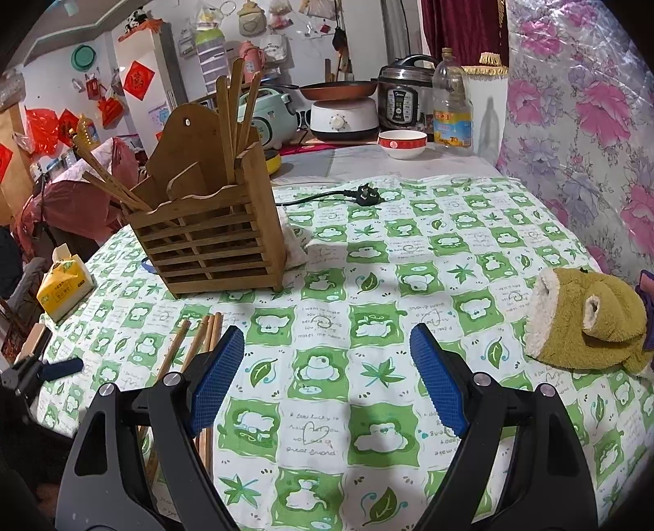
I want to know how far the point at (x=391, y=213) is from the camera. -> around 33.8 centimetres
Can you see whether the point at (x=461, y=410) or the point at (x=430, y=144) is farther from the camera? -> the point at (x=430, y=144)
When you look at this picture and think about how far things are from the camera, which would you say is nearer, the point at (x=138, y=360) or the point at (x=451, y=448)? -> the point at (x=451, y=448)
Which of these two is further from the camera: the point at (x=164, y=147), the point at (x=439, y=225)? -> the point at (x=439, y=225)
